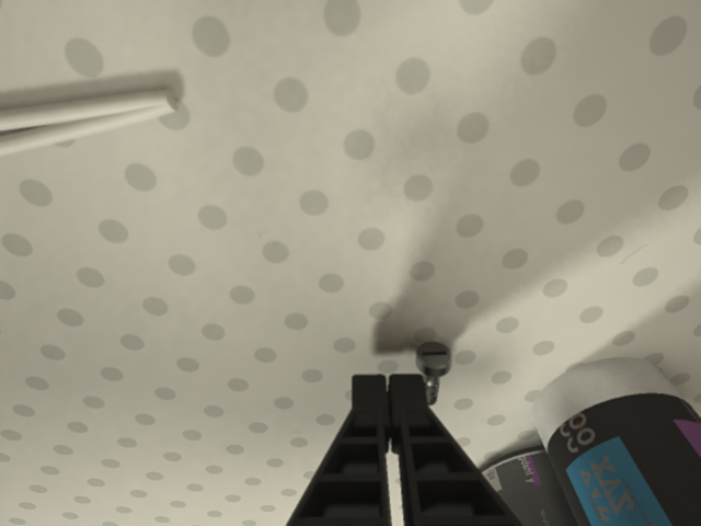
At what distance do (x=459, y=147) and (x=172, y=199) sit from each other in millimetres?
71

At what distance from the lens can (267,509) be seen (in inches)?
8.00

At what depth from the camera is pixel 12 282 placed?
11.8 cm

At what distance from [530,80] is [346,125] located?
0.041 meters

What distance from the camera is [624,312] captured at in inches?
5.26

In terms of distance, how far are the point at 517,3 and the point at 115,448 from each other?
198 millimetres

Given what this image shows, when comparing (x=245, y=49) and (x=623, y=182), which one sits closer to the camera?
(x=245, y=49)

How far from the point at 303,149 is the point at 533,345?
10.1 cm

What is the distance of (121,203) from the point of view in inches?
4.12

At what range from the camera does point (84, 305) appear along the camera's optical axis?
124mm

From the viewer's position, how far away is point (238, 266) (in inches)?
4.62

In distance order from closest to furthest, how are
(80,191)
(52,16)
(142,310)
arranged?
(52,16) < (80,191) < (142,310)

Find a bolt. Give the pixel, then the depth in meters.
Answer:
(433,366), 0.129 meters

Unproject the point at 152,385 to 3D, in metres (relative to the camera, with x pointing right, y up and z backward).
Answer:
(-0.069, -0.043, -0.146)

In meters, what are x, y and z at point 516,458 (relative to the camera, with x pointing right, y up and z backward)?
(0.069, -0.081, -0.174)

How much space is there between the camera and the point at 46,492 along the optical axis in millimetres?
186

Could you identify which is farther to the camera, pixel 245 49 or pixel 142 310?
pixel 142 310

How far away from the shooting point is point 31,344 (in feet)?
0.434
